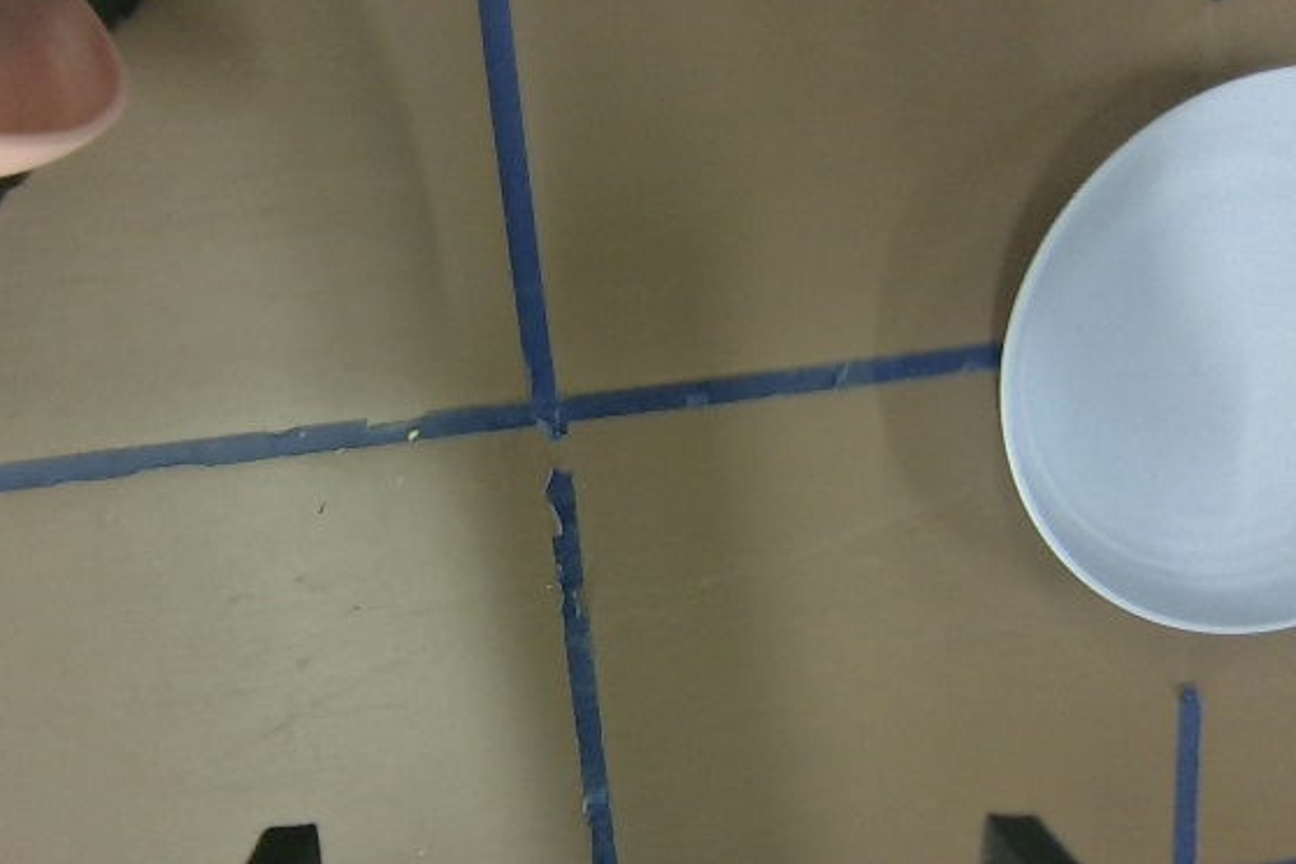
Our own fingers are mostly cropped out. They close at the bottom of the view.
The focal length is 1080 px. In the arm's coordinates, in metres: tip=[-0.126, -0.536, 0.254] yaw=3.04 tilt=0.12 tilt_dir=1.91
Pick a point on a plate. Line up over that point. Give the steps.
Plate: pixel (1148, 351)
Going straight down, the gripper lands at: (564, 479)
Error right in the image ≈ 0.211 m
Error up in the image ≈ 0.041 m
Image right, in the arm's axes = (cos(yaw), sin(yaw)) = (cos(3.04), sin(3.04)) = (-0.995, 0.101)
Image up, in the arm's axes = (-sin(yaw), cos(yaw)) = (-0.101, -0.995)
Move = error right × image right + error up × image up = 0.211 × (-0.995, 0.101) + 0.041 × (-0.101, -0.995) = (-0.214, -0.019) m
New position = tip + move = (-0.126, -0.536) + (-0.214, -0.019) = (-0.340, -0.555) m
Distance to move = √((-0.214)² + (-0.019)²) = 0.215 m
Lined up before moving (within 0.02 m)? 0.215 ≥ 0.02, so no
